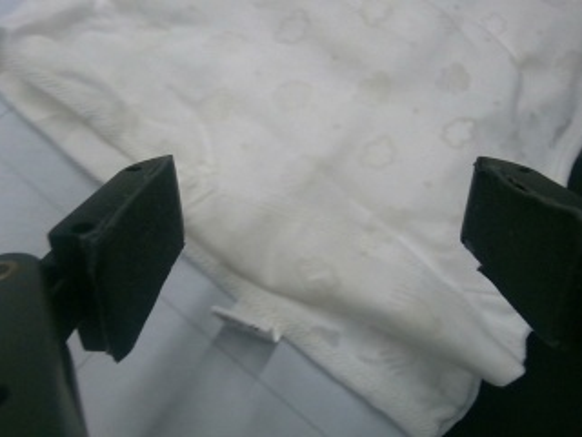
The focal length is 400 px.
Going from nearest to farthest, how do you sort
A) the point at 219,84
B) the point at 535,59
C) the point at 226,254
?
the point at 226,254 < the point at 219,84 < the point at 535,59

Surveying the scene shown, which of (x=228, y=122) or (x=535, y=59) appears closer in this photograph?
(x=228, y=122)

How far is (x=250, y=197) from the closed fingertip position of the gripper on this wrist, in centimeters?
5.4

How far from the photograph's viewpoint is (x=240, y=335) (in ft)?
0.459

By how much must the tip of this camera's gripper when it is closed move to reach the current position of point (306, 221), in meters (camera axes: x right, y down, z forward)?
(0.000, 0.006, 0.048)

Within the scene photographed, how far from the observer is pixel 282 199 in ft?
0.518

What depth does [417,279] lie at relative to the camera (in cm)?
15.0

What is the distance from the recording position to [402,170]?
0.548ft

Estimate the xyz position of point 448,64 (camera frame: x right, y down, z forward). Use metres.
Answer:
(0.077, -0.075, 0.192)

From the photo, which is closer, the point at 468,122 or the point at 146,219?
the point at 146,219

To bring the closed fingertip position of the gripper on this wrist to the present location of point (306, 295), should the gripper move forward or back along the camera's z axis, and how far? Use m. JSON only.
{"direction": "forward", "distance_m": 0.038}

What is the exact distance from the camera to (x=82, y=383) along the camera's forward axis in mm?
128

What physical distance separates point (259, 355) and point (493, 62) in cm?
17.8

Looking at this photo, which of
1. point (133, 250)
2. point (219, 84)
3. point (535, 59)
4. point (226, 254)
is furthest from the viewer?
point (535, 59)

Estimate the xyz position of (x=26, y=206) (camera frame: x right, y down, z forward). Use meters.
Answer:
(-0.097, -0.004, 0.145)

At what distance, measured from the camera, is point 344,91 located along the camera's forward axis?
17.8 cm

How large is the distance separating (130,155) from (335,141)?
0.084 m

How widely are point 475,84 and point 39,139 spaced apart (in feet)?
0.638

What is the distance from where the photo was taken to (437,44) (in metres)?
0.194

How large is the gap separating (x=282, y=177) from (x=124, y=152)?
0.063 m

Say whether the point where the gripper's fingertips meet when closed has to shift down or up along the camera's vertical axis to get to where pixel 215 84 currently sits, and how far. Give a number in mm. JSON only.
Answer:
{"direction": "up", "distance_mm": 54}

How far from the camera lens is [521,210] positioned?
3.34 inches

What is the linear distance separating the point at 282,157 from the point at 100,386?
105mm

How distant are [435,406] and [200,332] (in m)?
0.087

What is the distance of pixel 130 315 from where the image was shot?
0.080 meters

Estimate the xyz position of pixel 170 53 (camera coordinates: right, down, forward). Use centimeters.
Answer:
(-5.3, -7.2, 17.4)
